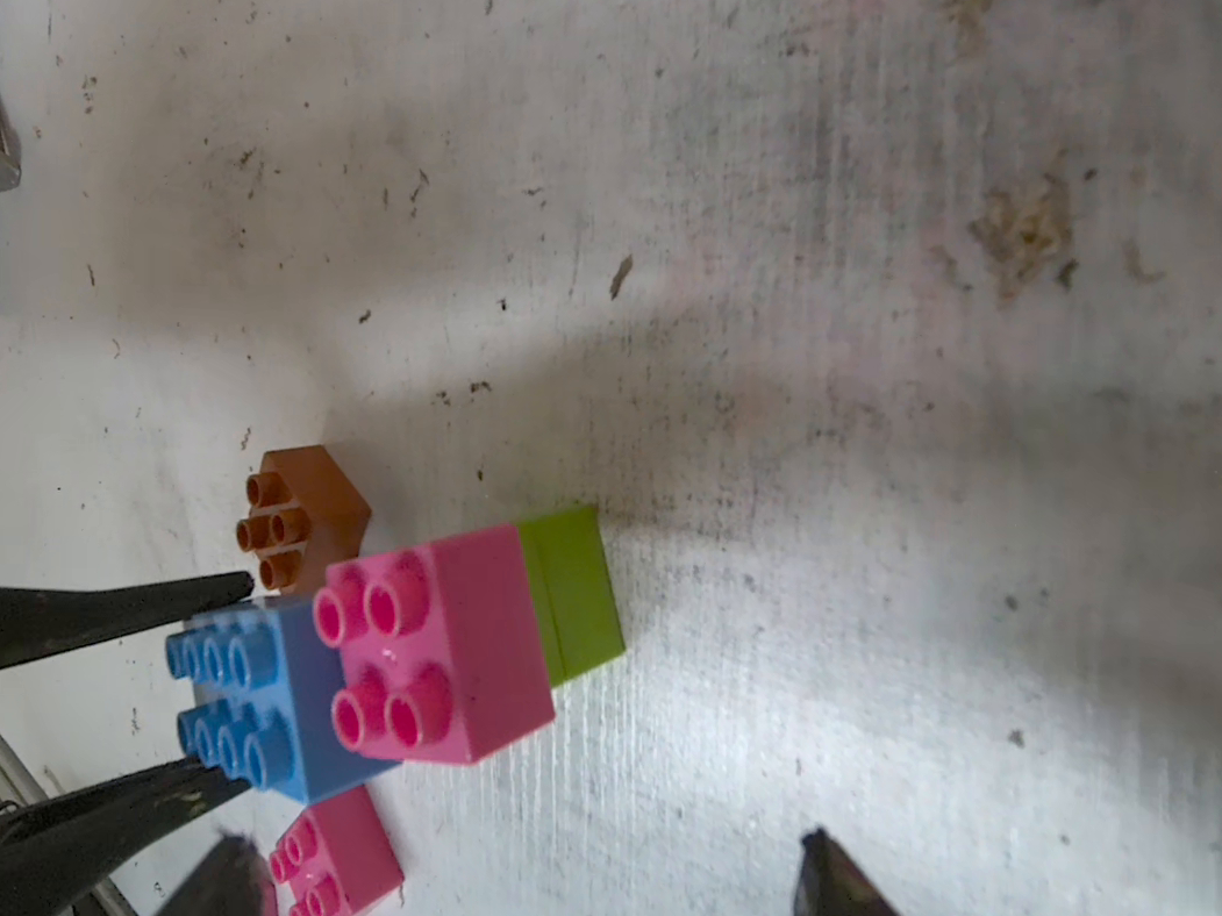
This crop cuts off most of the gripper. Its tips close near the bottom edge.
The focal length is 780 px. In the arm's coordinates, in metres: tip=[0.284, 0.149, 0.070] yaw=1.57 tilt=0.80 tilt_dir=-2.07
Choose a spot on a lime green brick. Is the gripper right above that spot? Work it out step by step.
Lime green brick: pixel (569, 596)
Where the gripper would land: (774, 711)
Gap right in the picture ≈ -0.036 m
Gap up in the picture ≈ 0.016 m
Picture right, in the arm's axes = (cos(yaw), sin(yaw)) = (cos(1.57), sin(1.57)) = (0.001, 1.000)
Picture up, in the arm's axes = (-sin(yaw), cos(yaw)) = (-1.000, 0.001)
Move = gap right * picture right + gap up * picture up = -0.036 * (0.001, 1.000) + 0.016 * (-1.000, 0.001) = (-0.016, -0.036) m
Goal = tip + move = (0.284, 0.149) + (-0.016, -0.036) = (0.268, 0.113) m
Length of the move = sqrt((-0.016)^2 + (-0.036)^2) = 0.039 m
Lined up (within 0.02 m)? 0.039 >= 0.02, so no
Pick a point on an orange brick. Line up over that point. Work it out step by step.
Orange brick: pixel (301, 512)
Where the gripper would land: (774, 711)
Gap right in the picture ≈ -0.134 m
Gap up in the picture ≈ 0.018 m
Picture right, in the arm's axes = (cos(yaw), sin(yaw)) = (cos(1.57), sin(1.57)) = (0.001, 1.000)
Picture up, in the arm's axes = (-sin(yaw), cos(yaw)) = (-1.000, 0.001)
Move = gap right * picture right + gap up * picture up = -0.134 * (0.001, 1.000) + 0.018 * (-1.000, 0.001) = (-0.018, -0.134) m
Goal = tip + move = (0.284, 0.149) + (-0.018, -0.134) = (0.266, 0.015) m
Length of the move = sqrt((-0.018)^2 + (-0.134)^2) = 0.135 m
Lined up already (within 0.02 m)? 0.135 >= 0.02, so no
